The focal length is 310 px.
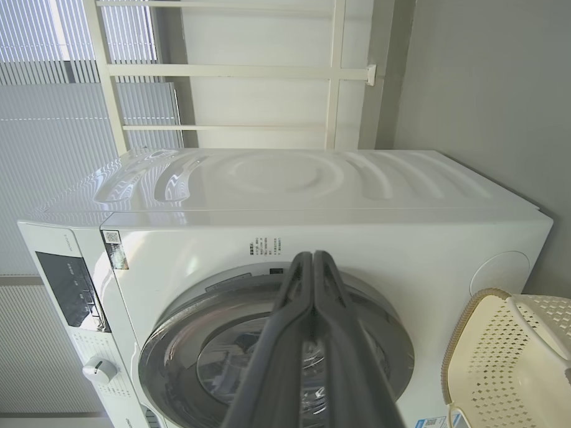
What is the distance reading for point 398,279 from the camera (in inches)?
17.91

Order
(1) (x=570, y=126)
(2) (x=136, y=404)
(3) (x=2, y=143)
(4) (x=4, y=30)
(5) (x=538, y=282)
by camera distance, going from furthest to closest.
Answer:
(3) (x=2, y=143) > (4) (x=4, y=30) > (2) (x=136, y=404) > (5) (x=538, y=282) > (1) (x=570, y=126)

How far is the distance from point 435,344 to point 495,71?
529mm

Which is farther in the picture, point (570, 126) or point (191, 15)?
point (191, 15)

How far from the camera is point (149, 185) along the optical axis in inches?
20.96

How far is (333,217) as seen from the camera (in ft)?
1.401

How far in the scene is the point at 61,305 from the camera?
488 mm

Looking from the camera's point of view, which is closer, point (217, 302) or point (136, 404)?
point (217, 302)

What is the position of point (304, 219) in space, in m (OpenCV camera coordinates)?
(0.028, 0.008, 0.426)

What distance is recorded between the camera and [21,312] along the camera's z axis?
139.4 centimetres

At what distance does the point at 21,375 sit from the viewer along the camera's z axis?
1567 millimetres

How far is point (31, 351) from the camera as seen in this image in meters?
1.495

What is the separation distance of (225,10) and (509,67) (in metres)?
0.837

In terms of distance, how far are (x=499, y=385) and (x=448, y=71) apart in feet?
2.240

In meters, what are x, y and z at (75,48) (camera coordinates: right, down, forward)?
(-0.670, -0.531, 0.974)

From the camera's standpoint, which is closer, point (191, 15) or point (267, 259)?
point (267, 259)

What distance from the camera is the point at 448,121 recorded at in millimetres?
715

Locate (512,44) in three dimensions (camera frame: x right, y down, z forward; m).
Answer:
(0.406, -0.304, 0.501)

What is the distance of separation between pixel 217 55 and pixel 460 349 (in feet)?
3.475

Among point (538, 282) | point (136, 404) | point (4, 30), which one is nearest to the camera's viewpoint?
point (538, 282)

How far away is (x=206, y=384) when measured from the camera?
55.1cm

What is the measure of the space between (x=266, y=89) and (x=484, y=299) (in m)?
0.903
